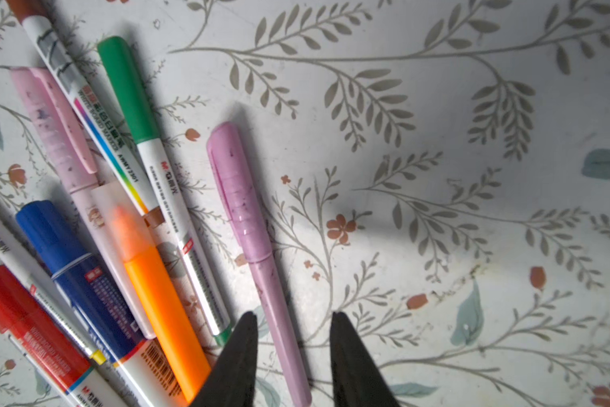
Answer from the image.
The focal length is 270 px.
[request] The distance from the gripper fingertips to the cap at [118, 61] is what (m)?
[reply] around 0.122 meters
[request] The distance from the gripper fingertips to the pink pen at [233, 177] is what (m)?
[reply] around 0.059 meters
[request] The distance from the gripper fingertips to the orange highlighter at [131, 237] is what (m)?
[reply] around 0.088 meters
